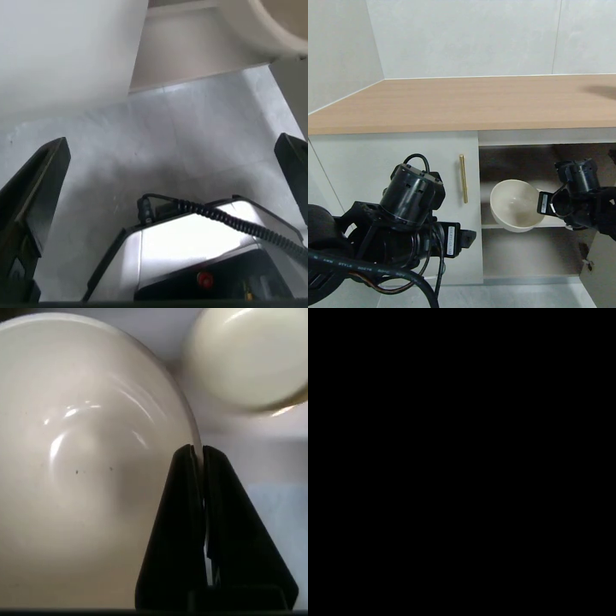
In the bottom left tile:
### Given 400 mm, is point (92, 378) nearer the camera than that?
yes

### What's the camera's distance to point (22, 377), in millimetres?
approximately 179 mm

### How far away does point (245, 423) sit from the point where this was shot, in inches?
approximately 11.2 in

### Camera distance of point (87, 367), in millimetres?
approximately 175 mm

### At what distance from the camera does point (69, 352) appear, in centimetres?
approximately 16.6 cm

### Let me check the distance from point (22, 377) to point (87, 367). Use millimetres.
approximately 40 mm

